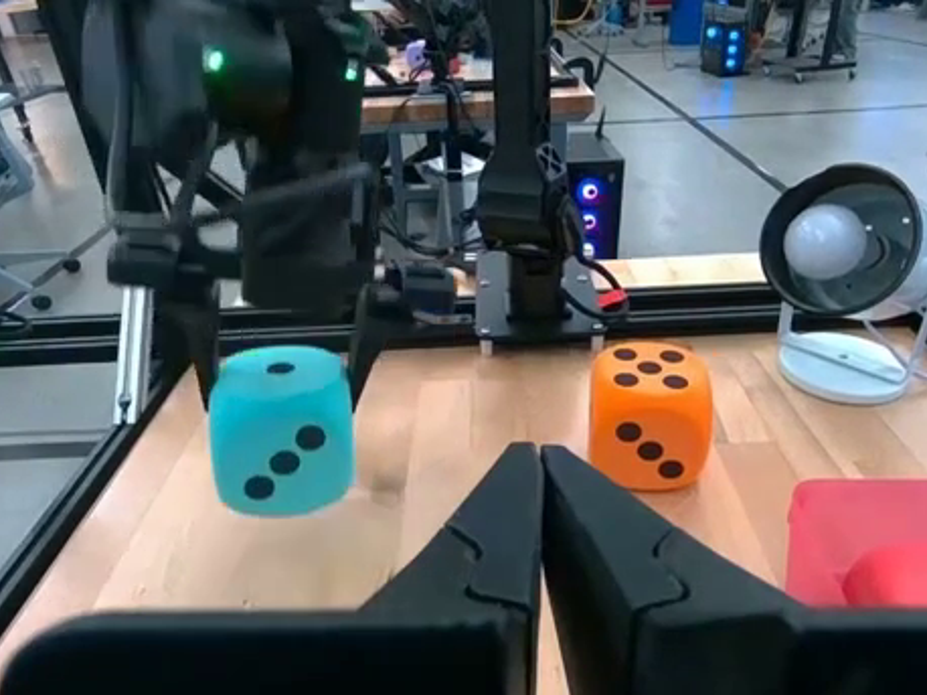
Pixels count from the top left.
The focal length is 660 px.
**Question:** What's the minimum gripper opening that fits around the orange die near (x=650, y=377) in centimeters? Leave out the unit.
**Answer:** 8

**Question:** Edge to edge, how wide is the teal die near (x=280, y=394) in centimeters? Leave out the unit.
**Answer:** 8

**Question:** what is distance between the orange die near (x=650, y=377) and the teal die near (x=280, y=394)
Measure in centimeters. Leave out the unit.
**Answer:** 24

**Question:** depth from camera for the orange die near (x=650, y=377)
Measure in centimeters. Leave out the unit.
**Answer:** 45

